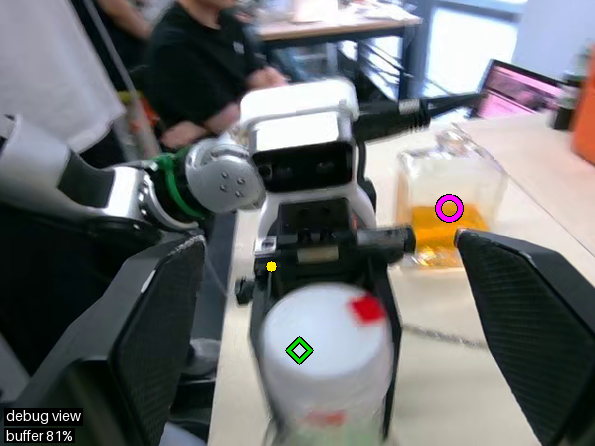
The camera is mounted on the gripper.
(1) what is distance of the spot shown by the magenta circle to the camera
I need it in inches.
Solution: 13.8 inches.
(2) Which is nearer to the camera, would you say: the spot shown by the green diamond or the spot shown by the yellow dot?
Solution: The spot shown by the green diamond.
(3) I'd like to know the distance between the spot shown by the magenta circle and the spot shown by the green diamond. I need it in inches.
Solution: 11.4 inches.
